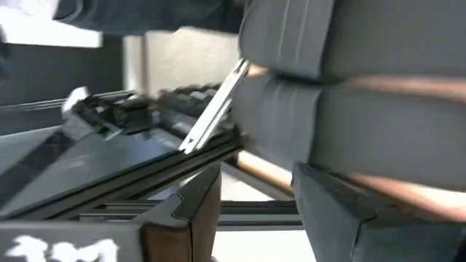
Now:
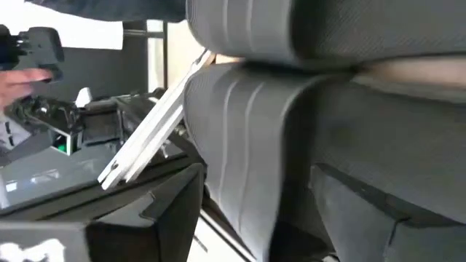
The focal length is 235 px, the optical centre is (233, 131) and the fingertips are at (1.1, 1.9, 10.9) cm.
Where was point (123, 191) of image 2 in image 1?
[192, 157]
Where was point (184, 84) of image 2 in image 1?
[231, 86]
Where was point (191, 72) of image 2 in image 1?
[234, 78]
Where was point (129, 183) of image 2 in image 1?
[197, 152]
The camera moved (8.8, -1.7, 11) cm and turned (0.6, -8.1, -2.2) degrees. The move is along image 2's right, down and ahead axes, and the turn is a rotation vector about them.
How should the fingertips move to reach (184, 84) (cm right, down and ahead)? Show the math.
In image 1: (231, 86)
Lens distortion: small
Without the rotation = (231, 86) rotated by (-0.6, 8.1, 2.2) degrees = (266, 89)
Shift in x = 266 - 184 = 82 px
Pixels from centre = 266 - 233 = 33 px
Depth = (focal length * move right - pixels from centre * move ahead) / shift = (235 * 8.8 - 33 * 11) / 82 = (2068 - 363) / 82 = 1705 / 82 = 20.8 cm
Right of the camera = (x - centre x) * depth / focal length = (184 - 233) * 20.8 / 235 = -4.3 cm
Down from the camera = (y - centre y) * depth / focal length = (84 - 131) * 20.8 / 235 = -4.2 cm
From the fingertips = (right, down, depth) - fingertips = (-4.3, -4.2, 20.8) - (1.1, 1.9, 10.9) = (-5.4, -6.1, 9.9) cm
Between the fingers? no
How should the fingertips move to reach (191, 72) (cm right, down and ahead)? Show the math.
In image 1: (234, 78)
Lens distortion: small
Without the rotation = (234, 78) rotated by (-0.6, 8.1, 2.2) degrees = (269, 81)
Shift in x = 269 - 191 = 78 px
Pixels from centre = 269 - 233 = 36 px
Depth = (focal length * move right - pixels from centre * move ahead) / shift = (235 * 8.8 - 36 * 11) / 78 = (2068 - 396) / 78 = 1672 / 78 = 21.4 cm
Right of the camera = (x - centre x) * depth / focal length = (191 - 233) * 21.4 / 235 = -3.8 cm
Down from the camera = (y - centre y) * depth / focal length = (72 - 131) * 21.4 / 235 = -5.4 cm
From the fingertips = (right, down, depth) - fingertips = (-3.8, -5.4, 21.4) - (1.1, 1.9, 10.9) = (-4.9, -7.3, 10.5) cm
Between the fingers? no
